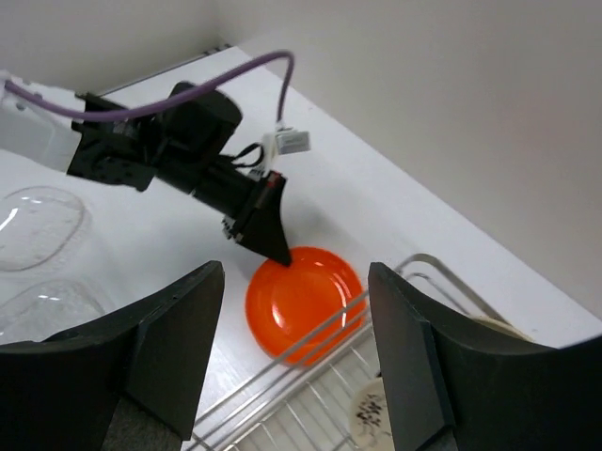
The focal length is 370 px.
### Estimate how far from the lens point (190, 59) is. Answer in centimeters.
84.1 cm

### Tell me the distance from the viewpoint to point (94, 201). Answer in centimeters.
57.8 cm

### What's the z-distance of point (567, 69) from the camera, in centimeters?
36.9 cm

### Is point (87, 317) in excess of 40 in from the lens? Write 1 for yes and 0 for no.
0

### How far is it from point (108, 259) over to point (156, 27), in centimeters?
53.7 cm

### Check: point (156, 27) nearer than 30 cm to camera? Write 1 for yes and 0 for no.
0

